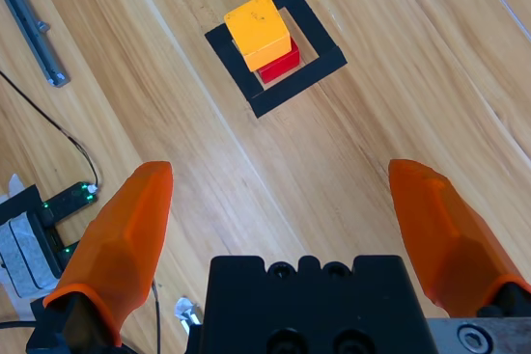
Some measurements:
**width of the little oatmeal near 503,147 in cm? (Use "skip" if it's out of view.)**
skip

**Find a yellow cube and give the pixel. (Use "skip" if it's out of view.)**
260,29

